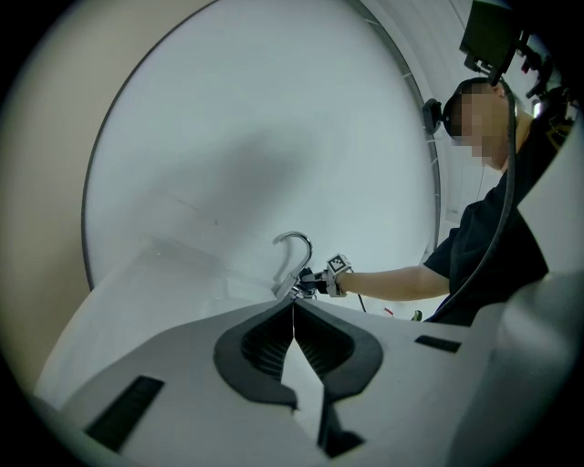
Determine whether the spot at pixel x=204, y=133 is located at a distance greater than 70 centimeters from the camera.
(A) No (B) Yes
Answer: (A)
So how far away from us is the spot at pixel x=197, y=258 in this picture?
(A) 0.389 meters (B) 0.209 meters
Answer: (A)
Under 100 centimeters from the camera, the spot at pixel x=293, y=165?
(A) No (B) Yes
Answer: (B)
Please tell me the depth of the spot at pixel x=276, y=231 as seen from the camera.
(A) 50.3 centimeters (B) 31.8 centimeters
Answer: (A)
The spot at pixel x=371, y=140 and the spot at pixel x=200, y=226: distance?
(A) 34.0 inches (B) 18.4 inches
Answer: (A)
